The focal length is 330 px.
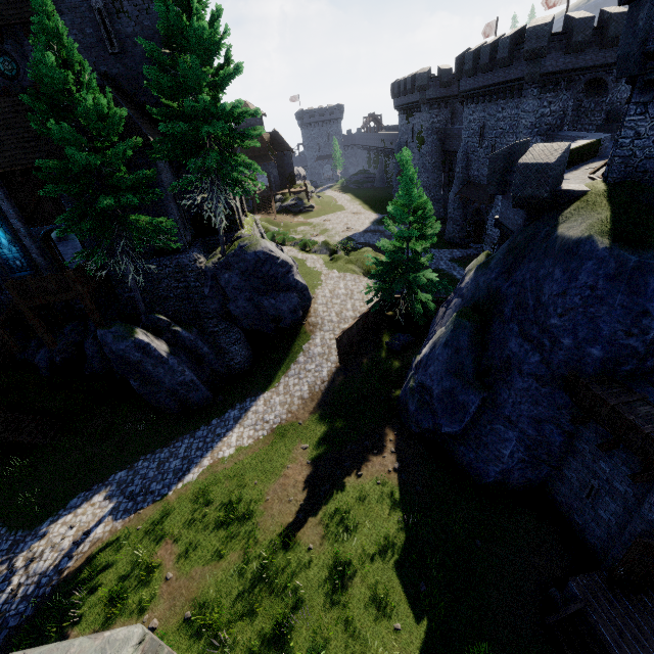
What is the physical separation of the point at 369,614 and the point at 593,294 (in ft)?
40.7

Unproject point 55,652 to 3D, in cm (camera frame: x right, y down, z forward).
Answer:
(-145, 174, 175)

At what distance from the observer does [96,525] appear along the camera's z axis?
574 inches

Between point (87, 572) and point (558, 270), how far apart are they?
21079mm

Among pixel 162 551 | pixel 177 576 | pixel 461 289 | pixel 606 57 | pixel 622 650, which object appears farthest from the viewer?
pixel 606 57

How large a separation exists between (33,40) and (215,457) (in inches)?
742

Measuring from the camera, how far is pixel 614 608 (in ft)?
30.6

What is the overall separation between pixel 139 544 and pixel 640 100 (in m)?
24.0

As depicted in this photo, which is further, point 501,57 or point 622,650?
point 501,57

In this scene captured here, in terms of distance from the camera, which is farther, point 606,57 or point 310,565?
point 606,57

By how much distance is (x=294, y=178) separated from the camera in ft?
198

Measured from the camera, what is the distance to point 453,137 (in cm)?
4059

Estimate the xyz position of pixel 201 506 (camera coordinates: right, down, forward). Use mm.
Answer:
(-5632, 8068, 14711)

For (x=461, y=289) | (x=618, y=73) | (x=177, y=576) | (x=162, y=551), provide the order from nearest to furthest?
(x=618, y=73)
(x=177, y=576)
(x=162, y=551)
(x=461, y=289)

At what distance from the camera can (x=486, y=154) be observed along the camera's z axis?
99.6 ft

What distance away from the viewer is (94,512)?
596 inches

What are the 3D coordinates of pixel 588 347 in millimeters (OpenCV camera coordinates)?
(8246, 662, 10328)

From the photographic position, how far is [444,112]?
41.5m

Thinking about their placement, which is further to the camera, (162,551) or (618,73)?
(162,551)

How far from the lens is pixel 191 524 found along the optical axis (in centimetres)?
1406

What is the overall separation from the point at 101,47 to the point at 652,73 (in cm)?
2379

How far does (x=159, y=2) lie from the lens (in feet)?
39.0

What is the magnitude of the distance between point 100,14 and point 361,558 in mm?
27708
